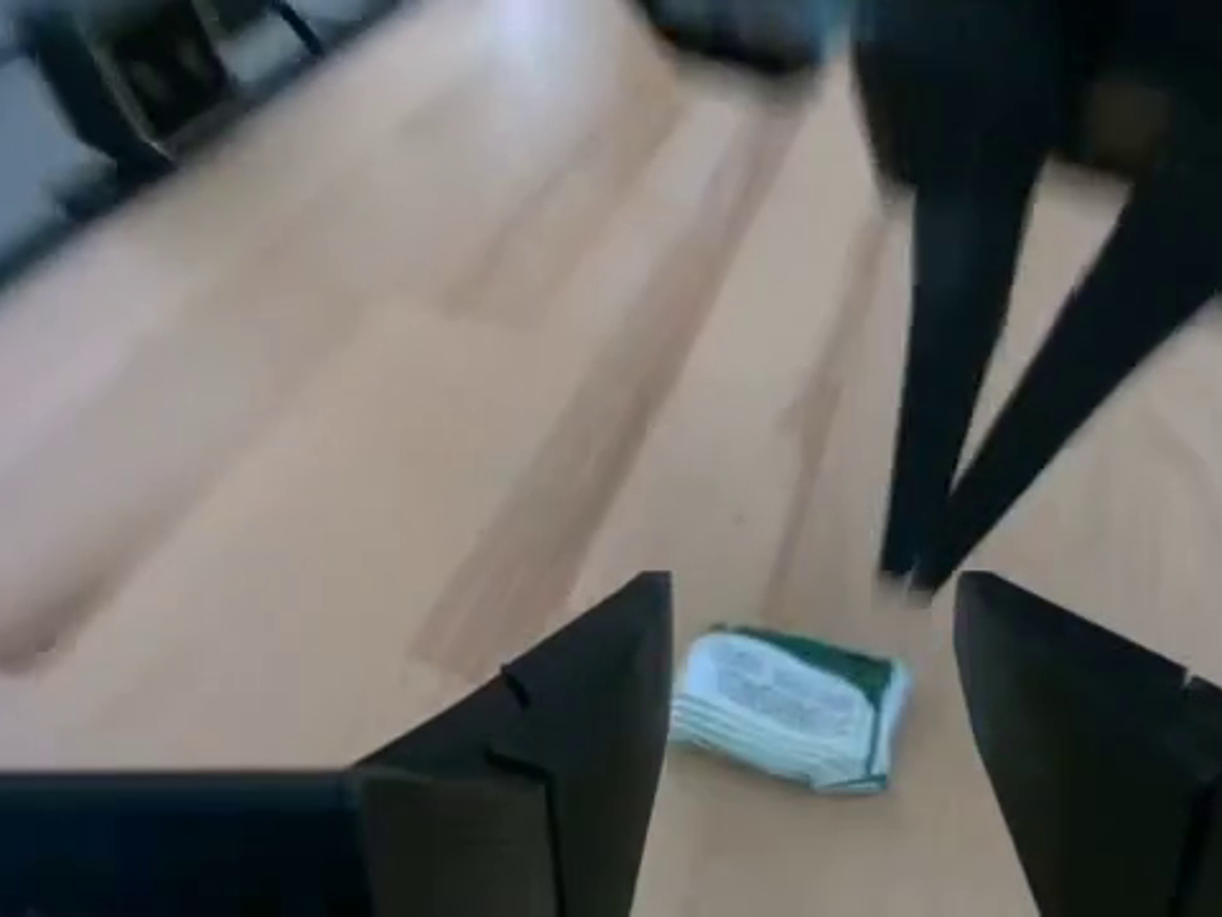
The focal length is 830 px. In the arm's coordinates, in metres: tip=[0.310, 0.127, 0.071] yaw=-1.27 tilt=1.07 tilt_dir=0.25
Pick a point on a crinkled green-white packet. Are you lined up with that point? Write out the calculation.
Crinkled green-white packet: pixel (787, 701)
Where the gripper would land if it went straight down: (745, 805)
Error right in the picture ≈ 0.008 m
Error up in the picture ≈ 0.018 m
Picture right, in the arm's axes = (cos(yaw), sin(yaw)) = (cos(-1.27), sin(-1.27)) = (0.296, -0.955)
Picture up, in the arm's axes = (-sin(yaw), cos(yaw)) = (0.955, 0.296)
Move = error right × picture right + error up × picture up = 0.008 × (0.296, -0.955) + 0.018 × (0.955, 0.296) = (0.020, -0.002) m
New position = tip + move = (0.310, 0.127) + (0.020, -0.002) = (0.330, 0.125) m
Distance to move = √(0.020² + (-0.002)²) = 0.02010 m
Lined up (within 0.02 m)? 0.02010 ≥ 0.02, so no
